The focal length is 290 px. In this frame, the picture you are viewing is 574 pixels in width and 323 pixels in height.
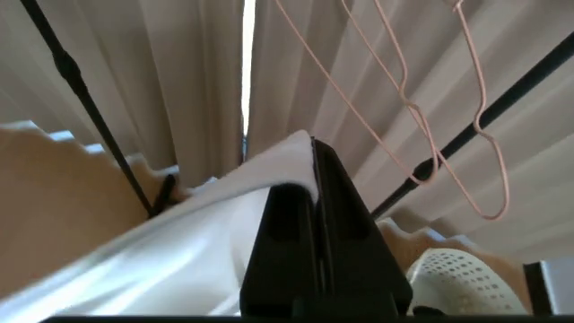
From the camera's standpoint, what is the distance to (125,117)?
982 millimetres

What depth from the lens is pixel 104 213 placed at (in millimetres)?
1244

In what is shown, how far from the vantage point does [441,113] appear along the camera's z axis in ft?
2.481

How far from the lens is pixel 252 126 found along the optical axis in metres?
0.853

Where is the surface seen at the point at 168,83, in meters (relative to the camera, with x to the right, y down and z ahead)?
(-0.319, -0.213, 0.782)

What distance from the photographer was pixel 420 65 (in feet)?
1.934

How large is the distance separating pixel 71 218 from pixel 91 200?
0.100m

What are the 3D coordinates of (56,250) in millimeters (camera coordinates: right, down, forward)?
(-912, 348, 1140)

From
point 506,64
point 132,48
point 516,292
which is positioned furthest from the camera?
point 516,292

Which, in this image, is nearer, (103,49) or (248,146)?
(103,49)

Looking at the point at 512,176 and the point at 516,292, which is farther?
the point at 516,292

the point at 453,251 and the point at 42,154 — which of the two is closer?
the point at 453,251

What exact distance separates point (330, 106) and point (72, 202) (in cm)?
120.0

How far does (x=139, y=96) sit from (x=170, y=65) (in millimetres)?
216

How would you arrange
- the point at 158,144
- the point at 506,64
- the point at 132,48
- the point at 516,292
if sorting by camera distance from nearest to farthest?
the point at 506,64
the point at 132,48
the point at 158,144
the point at 516,292

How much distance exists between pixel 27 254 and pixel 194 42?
1095 mm

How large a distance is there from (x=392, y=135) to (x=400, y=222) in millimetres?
641

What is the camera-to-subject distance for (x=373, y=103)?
737 mm

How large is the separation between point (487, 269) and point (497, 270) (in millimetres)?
496

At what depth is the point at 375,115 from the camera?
0.763 m

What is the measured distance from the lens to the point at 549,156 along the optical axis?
0.732 meters

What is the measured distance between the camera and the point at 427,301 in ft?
4.094

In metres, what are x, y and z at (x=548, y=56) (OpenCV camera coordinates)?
(0.290, -0.118, 0.320)
